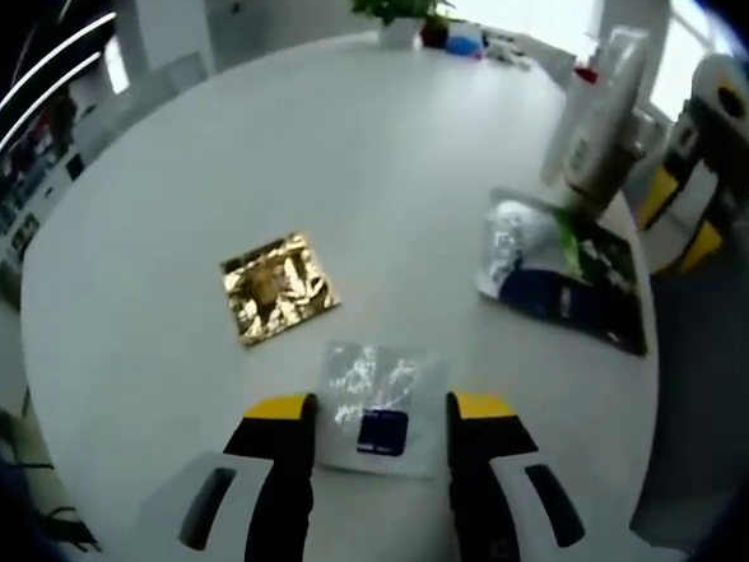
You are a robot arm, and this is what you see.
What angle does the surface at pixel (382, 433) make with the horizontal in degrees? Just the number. 4
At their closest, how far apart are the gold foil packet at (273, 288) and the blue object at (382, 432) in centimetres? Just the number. 6
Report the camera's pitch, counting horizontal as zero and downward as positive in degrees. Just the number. 57
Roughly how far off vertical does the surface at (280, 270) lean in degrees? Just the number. 90
